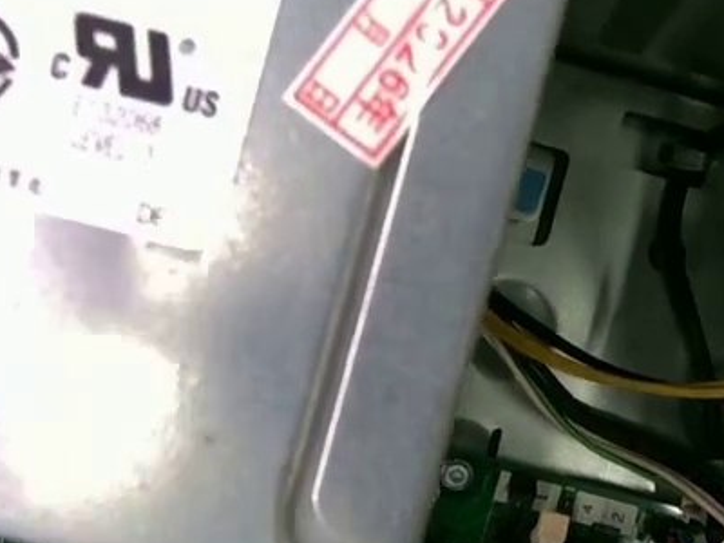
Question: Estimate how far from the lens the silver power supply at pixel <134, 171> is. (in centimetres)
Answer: About 4.5 centimetres.

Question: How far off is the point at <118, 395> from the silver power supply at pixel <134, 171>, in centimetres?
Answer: Just about 1.3 centimetres.

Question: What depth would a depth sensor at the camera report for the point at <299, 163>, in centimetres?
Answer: Depth: 4.4 centimetres.

